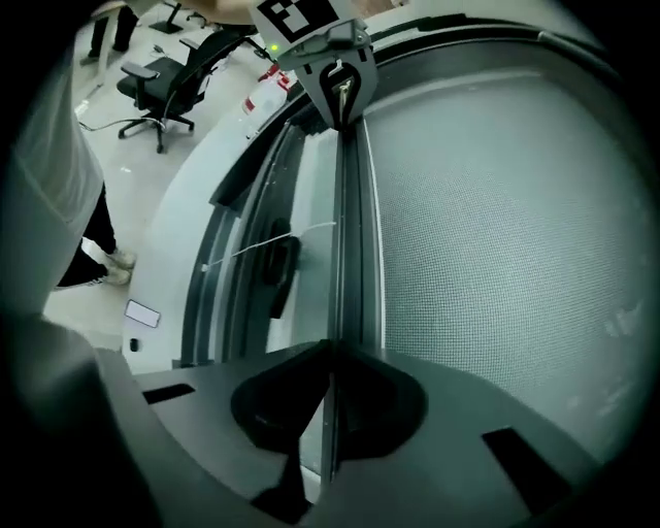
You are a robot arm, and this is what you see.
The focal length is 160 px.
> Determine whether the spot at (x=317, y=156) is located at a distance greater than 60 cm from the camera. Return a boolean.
False
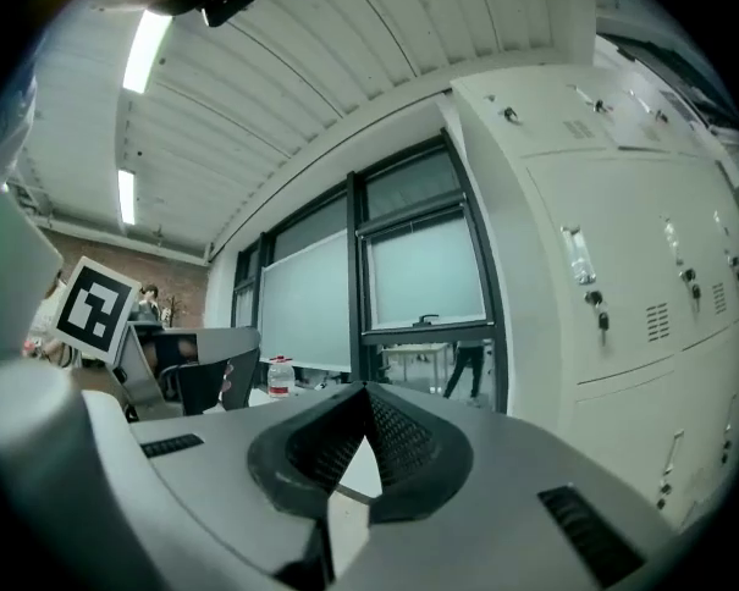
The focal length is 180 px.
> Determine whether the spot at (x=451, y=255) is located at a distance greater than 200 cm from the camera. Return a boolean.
False
